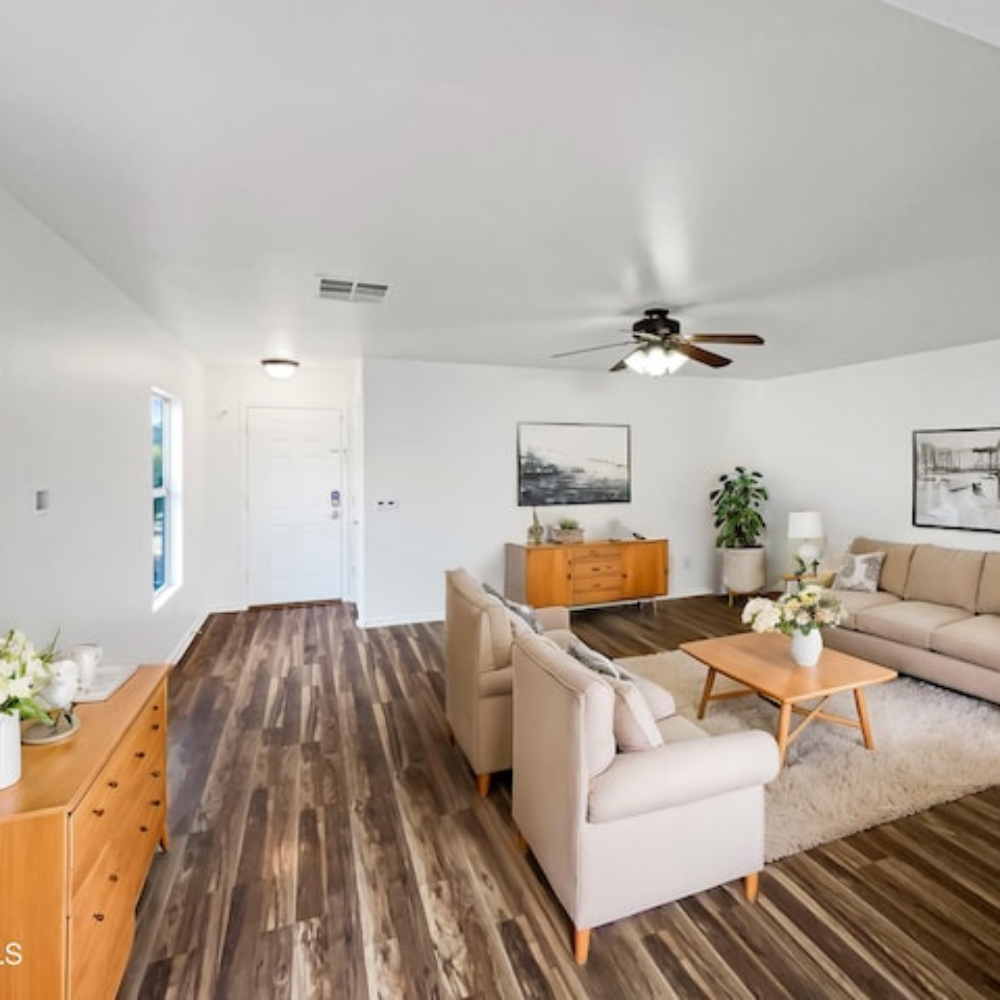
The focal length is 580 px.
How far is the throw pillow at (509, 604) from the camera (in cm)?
302.1
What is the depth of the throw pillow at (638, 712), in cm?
192.0
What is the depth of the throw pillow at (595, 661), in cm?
232.4
